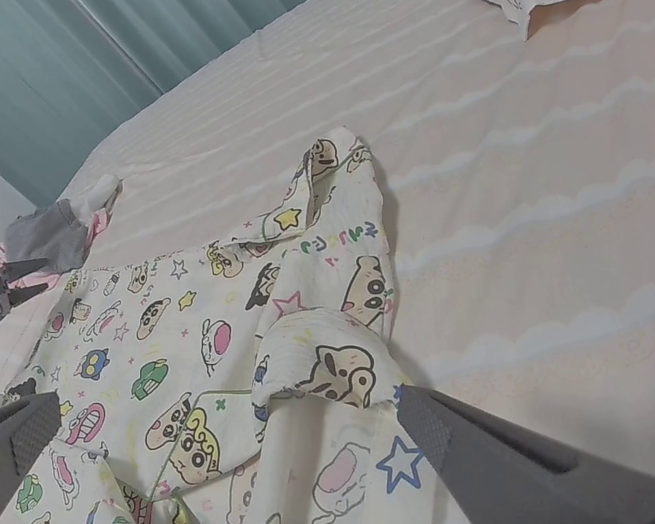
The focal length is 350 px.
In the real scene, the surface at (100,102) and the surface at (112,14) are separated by 50 centimetres, point to point.
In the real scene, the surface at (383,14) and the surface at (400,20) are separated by 8 centimetres, point to point.
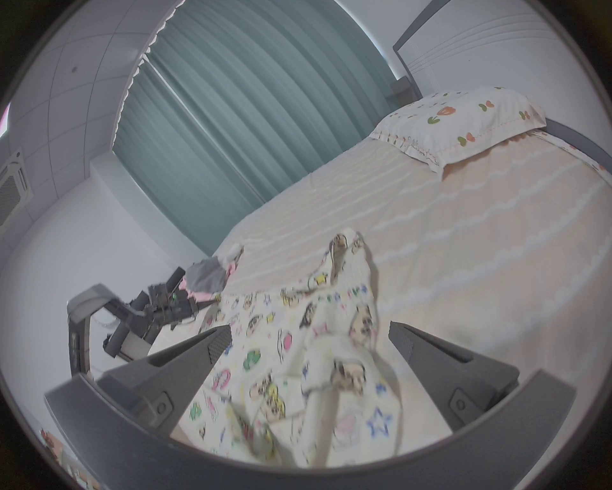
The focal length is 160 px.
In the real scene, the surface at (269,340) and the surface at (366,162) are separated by 66 centimetres, point to point.
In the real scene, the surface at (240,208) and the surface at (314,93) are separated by 140 centimetres, point to point.
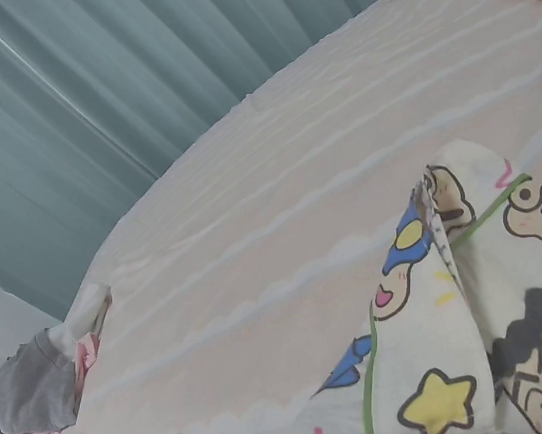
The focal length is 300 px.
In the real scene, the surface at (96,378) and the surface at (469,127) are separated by 49 centimetres, point to point.
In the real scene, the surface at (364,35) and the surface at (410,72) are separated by 35 centimetres, point to point.
